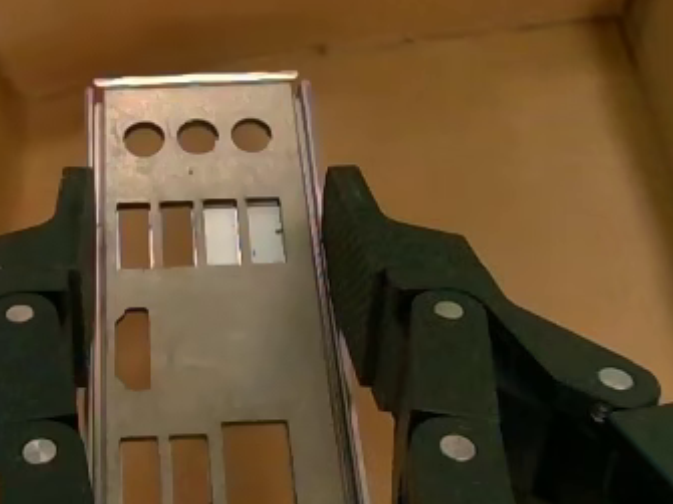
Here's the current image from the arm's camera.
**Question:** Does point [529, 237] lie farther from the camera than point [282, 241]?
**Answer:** Yes.

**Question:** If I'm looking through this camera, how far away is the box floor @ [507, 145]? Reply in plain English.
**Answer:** The box floor @ [507, 145] is at a depth of 24.5 cm.

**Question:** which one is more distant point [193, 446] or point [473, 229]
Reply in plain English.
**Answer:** Depth comparison of point [193, 446] and point [473, 229]: the farther is point [473, 229].

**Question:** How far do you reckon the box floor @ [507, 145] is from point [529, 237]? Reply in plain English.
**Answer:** The distance of the box floor @ [507, 145] from point [529, 237] is about 2.6 cm.

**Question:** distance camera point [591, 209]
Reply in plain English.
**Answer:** The distance between the camera and point [591, 209] comes out to 23.8 cm.

